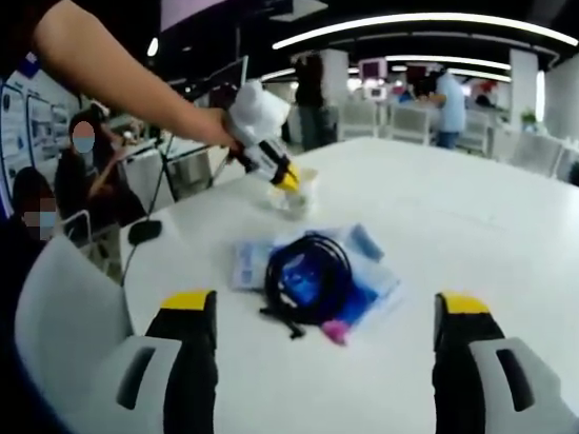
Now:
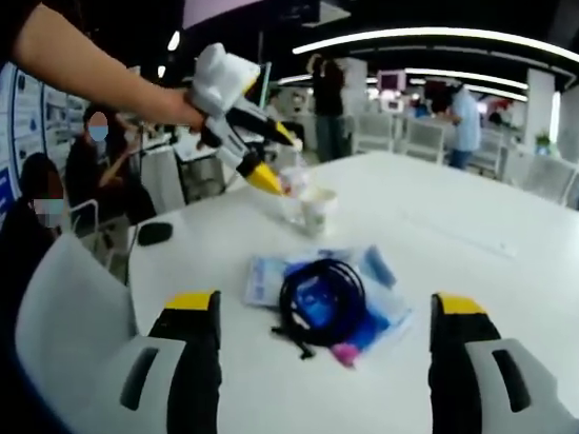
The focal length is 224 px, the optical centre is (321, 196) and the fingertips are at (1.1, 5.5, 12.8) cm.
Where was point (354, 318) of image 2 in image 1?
[342, 293]
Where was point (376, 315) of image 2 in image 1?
[363, 287]
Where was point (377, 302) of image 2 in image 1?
[364, 275]
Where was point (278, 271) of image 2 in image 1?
[264, 254]
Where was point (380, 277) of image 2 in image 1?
[366, 251]
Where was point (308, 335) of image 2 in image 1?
[297, 314]
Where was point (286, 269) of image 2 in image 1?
[272, 251]
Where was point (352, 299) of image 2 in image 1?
[338, 275]
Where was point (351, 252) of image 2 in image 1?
[336, 230]
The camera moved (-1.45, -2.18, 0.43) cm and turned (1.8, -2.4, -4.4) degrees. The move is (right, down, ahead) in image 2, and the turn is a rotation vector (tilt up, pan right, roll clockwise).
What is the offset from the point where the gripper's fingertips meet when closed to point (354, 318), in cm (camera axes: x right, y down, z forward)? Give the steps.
In image 1: (342, 293)
Lens distortion: too large to triangulate
Depth by eye ≈ 22.6 cm
Right of the camera ≈ 3.8 cm
Down from the camera ≈ 13.9 cm
From the fingertips = (right, down, depth) - fingertips = (3.8, 13.9, 22.6) - (1.1, 5.5, 12.8) = (2.7, 8.4, 9.8) cm
Between the fingers? no
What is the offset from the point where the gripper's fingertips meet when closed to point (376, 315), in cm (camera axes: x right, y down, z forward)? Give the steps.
In image 1: (363, 287)
Lens distortion: too large to triangulate
Depth by eye ≈ 22.2 cm
Right of the camera ≈ 6.2 cm
Down from the camera ≈ 13.5 cm
From the fingertips = (right, down, depth) - fingertips = (6.2, 13.5, 22.2) - (1.1, 5.5, 12.8) = (5.1, 8.0, 9.4) cm
Between the fingers? no
